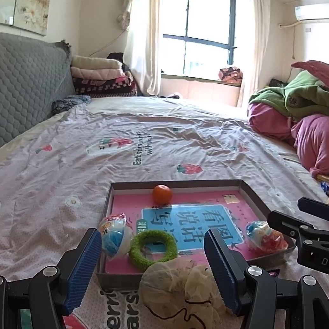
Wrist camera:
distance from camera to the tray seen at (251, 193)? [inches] about 15.7 in
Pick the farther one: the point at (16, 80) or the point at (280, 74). the point at (280, 74)
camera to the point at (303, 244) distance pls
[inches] about 4.6 in
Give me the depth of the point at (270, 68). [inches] about 105.0 in
